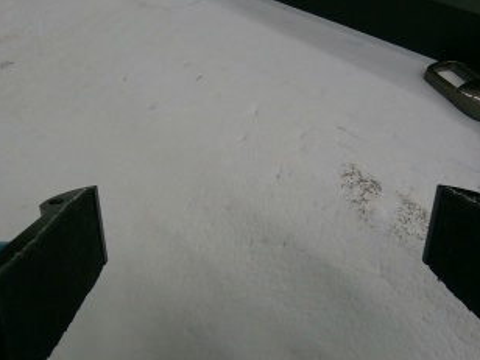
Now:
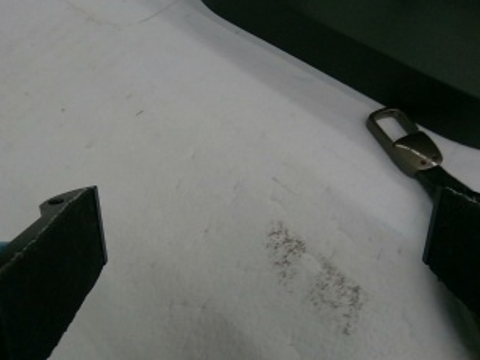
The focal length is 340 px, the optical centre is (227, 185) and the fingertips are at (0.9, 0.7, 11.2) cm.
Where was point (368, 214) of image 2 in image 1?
[440, 154]
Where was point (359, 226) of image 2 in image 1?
[433, 166]
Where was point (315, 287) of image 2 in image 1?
[397, 221]
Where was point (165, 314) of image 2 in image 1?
[246, 251]
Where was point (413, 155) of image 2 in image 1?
[477, 101]
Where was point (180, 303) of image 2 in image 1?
[260, 240]
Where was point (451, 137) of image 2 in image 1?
out of view
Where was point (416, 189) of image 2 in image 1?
out of view
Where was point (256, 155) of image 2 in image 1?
[318, 108]
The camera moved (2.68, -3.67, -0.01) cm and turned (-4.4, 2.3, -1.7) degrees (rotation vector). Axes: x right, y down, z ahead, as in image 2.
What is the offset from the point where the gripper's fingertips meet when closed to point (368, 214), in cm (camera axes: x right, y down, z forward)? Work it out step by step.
In image 1: (440, 154)
Lens distortion: small
Corrected for the turn = (440, 154) rotated by (4.4, -2.3, 1.7) degrees = (424, 135)
Parallax in y = 135 - 214 = -79 px
Pixels from centre = 135 - 185 = -50 px
Depth = (focal length * move down - pixels from centre * move ahead) / parallax = (340 * (-3.67) - (-50) * (-0.01)) / (-79) = (-1247.8 - 0.5) / (-79) = -1248.3 / (-79) = 15.8 cm
Right of the camera = (x - centre x) * depth / focal length = (368 - 227) * 15.8 / 340 = 6.6 cm
Down from the camera = (y - centre y) * depth / focal length = (214 - 185) * 15.8 / 340 = 1.3 cm
From the fingertips = (right, down, depth) - fingertips = (6.6, 1.3, 15.8) - (0.9, 0.7, 11.2) = (5.7, 0.6, 4.6) cm
Is that point where the fingertips would close? no
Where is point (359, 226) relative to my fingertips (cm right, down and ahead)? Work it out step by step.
In image 1: (433, 166)
Lens distortion: small
Corrected for the turn = (433, 166) rotated by (4.4, -2.3, 1.7) degrees = (417, 146)
Parallax in y = 146 - 226 = -80 px
Pixels from centre = 146 - 185 = -39 px
Depth = (focal length * move down - pixels from centre * move ahead) / parallax = (340 * (-3.67) - (-39) * (-0.01)) / (-80) = (-1247.8 - 0.39) / (-80) = -1248.19 / (-80) = 15.6 cm
Right of the camera = (x - centre x) * depth / focal length = (359 - 227) * 15.6 / 340 = 6.1 cm
Down from the camera = (y - centre y) * depth / focal length = (226 - 185) * 15.6 / 340 = 1.9 cm
From the fingertips = (right, down, depth) - fingertips = (6.1, 1.9, 15.6) - (0.9, 0.7, 11.2) = (5.2, 1.2, 4.4) cm
Is that point where the fingertips would close? no
